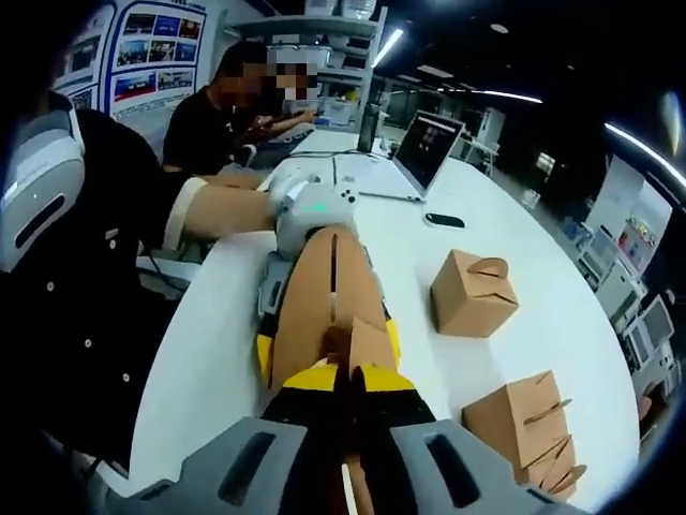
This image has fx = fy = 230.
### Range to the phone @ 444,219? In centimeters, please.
53.6

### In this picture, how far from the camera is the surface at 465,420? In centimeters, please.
19.0

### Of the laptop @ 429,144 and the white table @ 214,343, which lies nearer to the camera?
white table

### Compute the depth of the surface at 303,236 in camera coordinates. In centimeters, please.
18.9

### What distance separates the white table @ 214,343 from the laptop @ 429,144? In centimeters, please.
71.7

